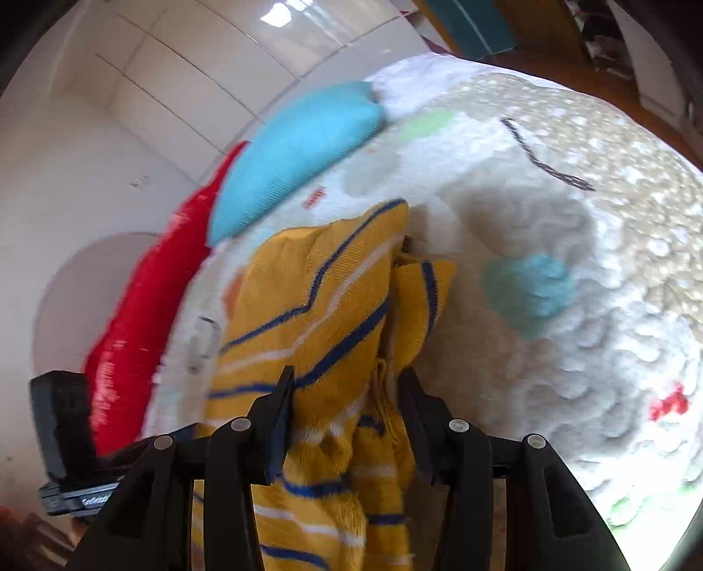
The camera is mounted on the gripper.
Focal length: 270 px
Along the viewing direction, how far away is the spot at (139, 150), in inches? around 58.0 inches
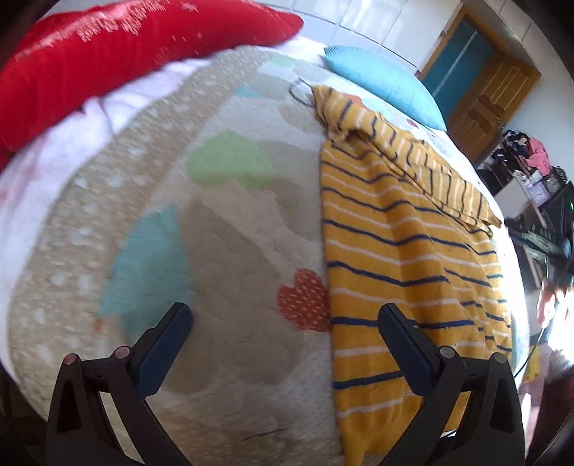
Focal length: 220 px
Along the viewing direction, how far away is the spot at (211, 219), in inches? around 5.9 inches
